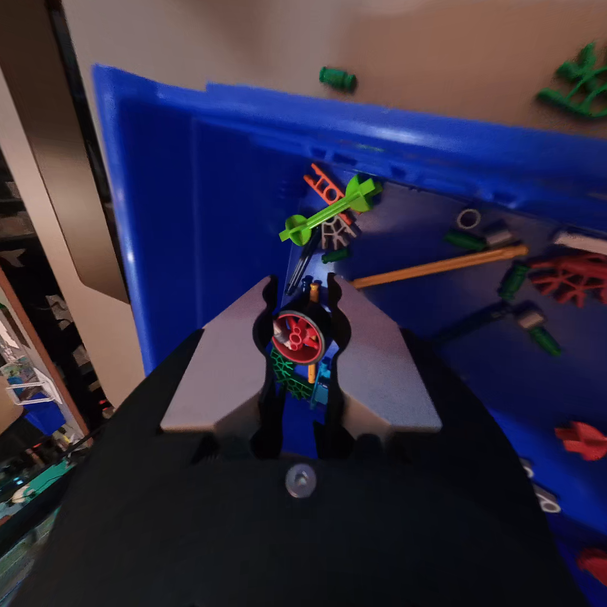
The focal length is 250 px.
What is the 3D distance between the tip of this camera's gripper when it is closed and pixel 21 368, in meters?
2.003

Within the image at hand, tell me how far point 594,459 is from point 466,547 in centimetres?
17.3

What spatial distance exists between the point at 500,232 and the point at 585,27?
0.070m

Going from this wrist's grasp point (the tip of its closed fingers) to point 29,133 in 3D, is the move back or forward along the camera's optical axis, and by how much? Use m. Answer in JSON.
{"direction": "forward", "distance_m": 0.096}

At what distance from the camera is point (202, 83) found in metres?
0.154

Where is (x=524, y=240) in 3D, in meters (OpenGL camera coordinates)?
(0.101, 0.029, -0.116)

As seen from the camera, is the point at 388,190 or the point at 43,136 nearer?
the point at 388,190

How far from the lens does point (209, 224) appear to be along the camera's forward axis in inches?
4.15

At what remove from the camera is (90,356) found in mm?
423

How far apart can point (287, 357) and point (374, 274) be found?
3.22 inches

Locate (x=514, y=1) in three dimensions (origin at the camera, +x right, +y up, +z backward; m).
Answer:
(0.077, 0.110, -0.093)

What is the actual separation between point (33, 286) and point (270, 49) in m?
1.728

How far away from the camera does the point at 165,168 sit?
81 mm

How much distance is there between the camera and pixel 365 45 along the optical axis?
0.378 ft

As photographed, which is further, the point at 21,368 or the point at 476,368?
the point at 21,368

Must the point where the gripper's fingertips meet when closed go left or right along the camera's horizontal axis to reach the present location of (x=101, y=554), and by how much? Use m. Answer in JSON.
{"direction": "left", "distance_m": 0.032}

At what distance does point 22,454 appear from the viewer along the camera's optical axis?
346.4 cm

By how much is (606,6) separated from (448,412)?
0.143m

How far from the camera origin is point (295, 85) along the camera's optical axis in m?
0.134

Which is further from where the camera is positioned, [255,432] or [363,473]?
[255,432]

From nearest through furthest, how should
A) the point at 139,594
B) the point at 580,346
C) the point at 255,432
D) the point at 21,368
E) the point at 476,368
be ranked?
the point at 139,594 → the point at 255,432 → the point at 580,346 → the point at 476,368 → the point at 21,368

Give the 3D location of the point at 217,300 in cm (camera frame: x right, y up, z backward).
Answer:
(-4.4, 0.2, -13.1)

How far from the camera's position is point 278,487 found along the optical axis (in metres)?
0.048

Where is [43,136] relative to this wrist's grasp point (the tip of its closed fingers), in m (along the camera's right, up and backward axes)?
(-0.245, 0.142, -0.088)

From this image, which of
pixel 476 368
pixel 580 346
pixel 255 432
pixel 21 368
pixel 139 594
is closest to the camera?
pixel 139 594

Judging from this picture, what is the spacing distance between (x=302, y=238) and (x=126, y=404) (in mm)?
116

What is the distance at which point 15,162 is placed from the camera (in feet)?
0.915
